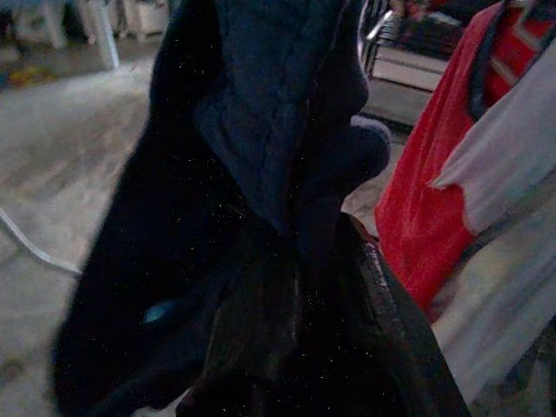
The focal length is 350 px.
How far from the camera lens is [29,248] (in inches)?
31.32

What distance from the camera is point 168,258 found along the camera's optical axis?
0.367 ft

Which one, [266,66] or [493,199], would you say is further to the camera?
[493,199]

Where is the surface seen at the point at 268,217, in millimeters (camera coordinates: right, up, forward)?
(-2, -2, 69)

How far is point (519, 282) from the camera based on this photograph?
1.352 ft

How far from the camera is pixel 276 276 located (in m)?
0.061

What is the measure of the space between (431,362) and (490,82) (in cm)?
56.2

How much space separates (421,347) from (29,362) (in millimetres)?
952

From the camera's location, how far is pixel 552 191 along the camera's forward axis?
365mm

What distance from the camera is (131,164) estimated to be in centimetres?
9.5

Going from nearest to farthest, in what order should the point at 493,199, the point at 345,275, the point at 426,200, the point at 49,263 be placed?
the point at 345,275
the point at 493,199
the point at 426,200
the point at 49,263

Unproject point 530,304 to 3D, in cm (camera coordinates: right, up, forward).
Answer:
(31.2, -12.3, 43.2)

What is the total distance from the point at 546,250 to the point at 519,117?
6.06 inches

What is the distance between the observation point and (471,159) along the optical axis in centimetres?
45.9

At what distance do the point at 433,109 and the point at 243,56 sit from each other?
2.101ft

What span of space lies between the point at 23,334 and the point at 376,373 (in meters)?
0.988

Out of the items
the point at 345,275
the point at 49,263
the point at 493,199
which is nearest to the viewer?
the point at 345,275

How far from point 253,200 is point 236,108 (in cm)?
1.9

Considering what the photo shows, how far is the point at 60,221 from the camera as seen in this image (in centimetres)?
103.5

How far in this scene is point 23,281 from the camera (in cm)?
88.6

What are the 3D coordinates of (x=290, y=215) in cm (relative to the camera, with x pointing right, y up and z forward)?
(0.2, -0.2, 6.8)

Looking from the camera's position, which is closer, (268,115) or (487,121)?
(268,115)

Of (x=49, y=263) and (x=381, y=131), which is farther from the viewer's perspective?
(x=49, y=263)
